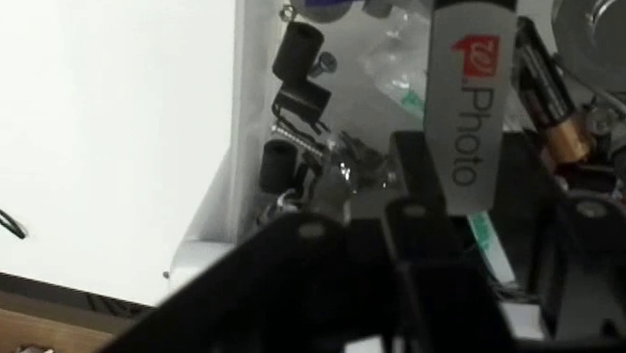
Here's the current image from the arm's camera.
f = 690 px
Operator: Give the depth of pixel (x=291, y=235) relative to the camera.
Robot: around 11.8 cm
Operator: Please compute the straight-line distance between pixel (x=604, y=112) and the light grey stick at (x=474, y=77).
Robot: around 6.5 cm
Operator: Depth to the light grey stick at (x=474, y=77), please.
Robot: around 15.6 cm
Operator: Could you estimate how far pixel (x=587, y=323) is from the camera?
Robot: around 10.9 cm
